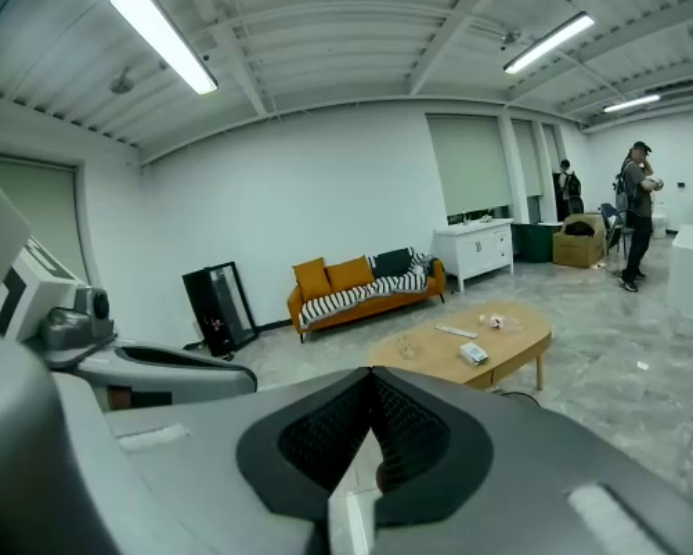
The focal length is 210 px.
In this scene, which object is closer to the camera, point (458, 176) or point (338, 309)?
point (338, 309)

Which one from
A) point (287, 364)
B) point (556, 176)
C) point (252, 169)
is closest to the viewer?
point (287, 364)

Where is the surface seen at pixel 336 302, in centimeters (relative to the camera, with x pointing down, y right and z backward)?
(25.9, -10.3, -217.8)

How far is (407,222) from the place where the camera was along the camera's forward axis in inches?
104.61

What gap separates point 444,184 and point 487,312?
7.824 feet

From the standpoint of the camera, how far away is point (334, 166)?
244.0cm

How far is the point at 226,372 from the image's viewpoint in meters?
0.116

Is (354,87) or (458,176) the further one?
(458,176)

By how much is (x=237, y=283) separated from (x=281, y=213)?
3.357 ft

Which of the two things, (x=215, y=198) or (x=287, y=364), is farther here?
(x=215, y=198)

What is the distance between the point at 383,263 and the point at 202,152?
9.281 ft

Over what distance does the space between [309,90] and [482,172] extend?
111.46 inches

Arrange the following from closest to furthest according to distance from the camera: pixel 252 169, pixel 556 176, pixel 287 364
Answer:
pixel 287 364
pixel 252 169
pixel 556 176

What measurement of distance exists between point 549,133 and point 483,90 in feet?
6.860

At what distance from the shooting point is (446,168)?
266.5cm

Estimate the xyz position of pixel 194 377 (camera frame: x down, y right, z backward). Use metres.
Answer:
(0.055, -0.085, -0.099)

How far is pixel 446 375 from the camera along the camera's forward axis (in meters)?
0.746

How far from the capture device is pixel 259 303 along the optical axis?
2.725m

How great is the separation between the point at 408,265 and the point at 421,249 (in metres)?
0.320

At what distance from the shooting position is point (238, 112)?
204.7 cm

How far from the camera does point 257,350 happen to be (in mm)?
2329

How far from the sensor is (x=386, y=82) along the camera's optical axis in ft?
6.733

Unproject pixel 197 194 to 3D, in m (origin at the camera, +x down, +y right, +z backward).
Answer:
(-1.043, -1.973, -2.360)
